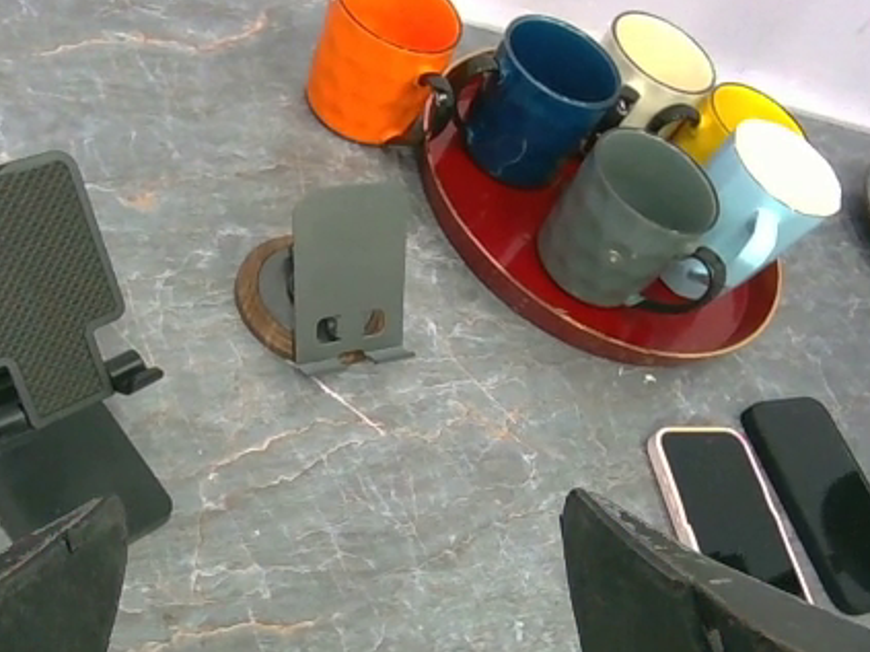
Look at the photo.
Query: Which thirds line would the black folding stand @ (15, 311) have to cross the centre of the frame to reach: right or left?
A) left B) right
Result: B
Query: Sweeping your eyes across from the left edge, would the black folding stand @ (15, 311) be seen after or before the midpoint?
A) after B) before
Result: B
